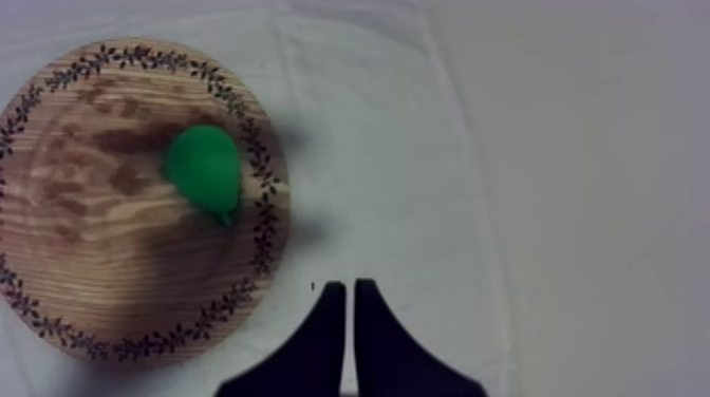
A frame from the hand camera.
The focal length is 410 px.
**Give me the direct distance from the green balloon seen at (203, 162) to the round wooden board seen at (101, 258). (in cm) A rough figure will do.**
In the real scene, the green balloon seen at (203, 162) and the round wooden board seen at (101, 258) are separated by 13 cm, point to point.

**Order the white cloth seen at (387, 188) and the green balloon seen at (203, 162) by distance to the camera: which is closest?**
When the white cloth seen at (387, 188) and the green balloon seen at (203, 162) are compared by distance to the camera, the closer is the green balloon.

